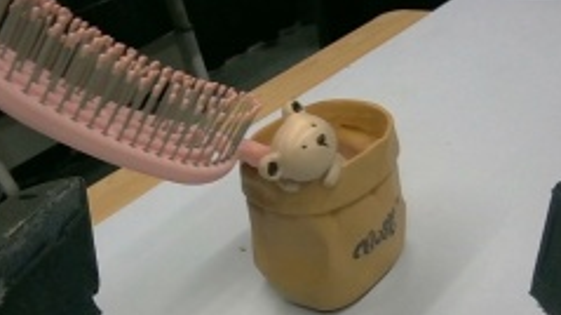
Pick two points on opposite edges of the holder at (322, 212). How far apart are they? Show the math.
True size ≈ 7.5 cm
Opposite edges: (250, 214), (402, 198)
Apparent size = √((402 - 250)² + (214 - 198)²) = 153 px
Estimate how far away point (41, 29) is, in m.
0.147
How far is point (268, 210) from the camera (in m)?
0.230
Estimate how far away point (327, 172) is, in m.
0.210
